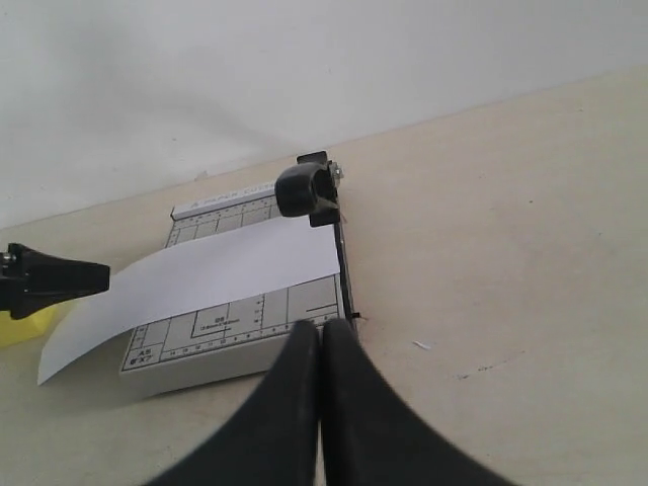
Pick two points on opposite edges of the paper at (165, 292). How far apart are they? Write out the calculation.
Actual span ≈ 30.5 cm
Edges: (51, 335), (333, 230)
Apparent span = √((333 − 51)² + (335 − 230)²) = 301 px
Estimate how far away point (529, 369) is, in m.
0.332
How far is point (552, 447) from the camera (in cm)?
29.0
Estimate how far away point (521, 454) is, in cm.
29.1
